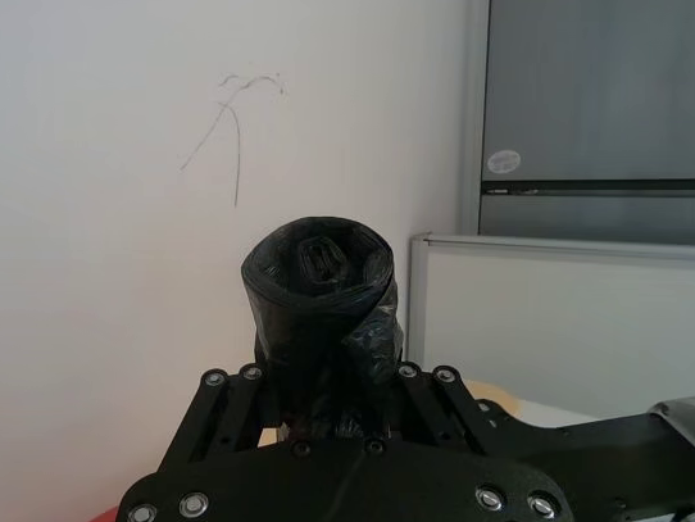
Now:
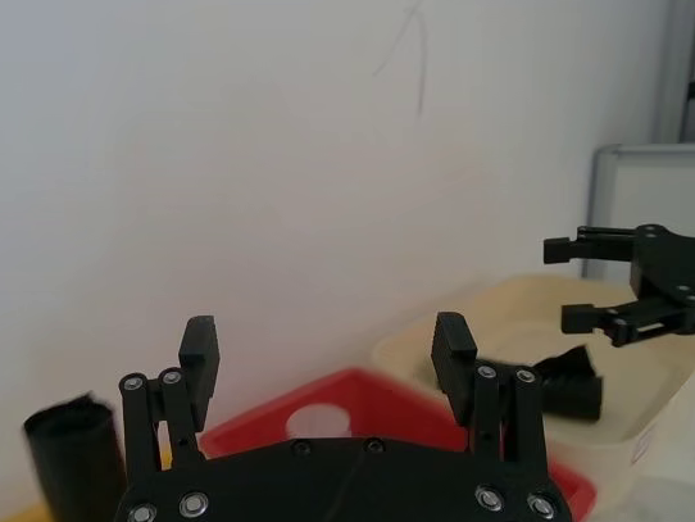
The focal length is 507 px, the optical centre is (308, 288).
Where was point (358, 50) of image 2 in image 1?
[163, 141]
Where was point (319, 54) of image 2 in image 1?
[117, 143]
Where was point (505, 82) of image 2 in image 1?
[323, 176]
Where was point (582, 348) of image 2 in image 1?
hidden
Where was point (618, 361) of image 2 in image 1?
hidden
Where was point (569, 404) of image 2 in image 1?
hidden
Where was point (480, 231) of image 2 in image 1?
hidden
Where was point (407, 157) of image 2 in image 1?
[222, 248]
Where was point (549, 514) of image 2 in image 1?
on the gripper
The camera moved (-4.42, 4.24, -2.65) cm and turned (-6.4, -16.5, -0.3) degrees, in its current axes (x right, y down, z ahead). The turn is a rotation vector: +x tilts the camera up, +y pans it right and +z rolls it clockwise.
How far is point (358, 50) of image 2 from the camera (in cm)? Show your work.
Same point in image 1: (163, 141)
Lens distortion: small
Corrected for the turn = (163, 141) rotated by (6.4, 16.5, 0.3) degrees = (311, 84)
Parallax in x = 311 - 358 = -47 px
Pixels from centre = 311 - 308 = 3 px
Depth = (focal length * move right - pixels from centre * move ahead) / parallax = (507 * (-4.42) - 3 * (-2.65)) / (-47) = (-2240.94 - (-7.95)) / (-47) = -2232.99 / (-47) = 47.5 cm
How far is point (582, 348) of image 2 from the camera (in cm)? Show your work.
Same point in image 1: hidden, so can't triangulate
Estimated depth ≈ 52.3 cm
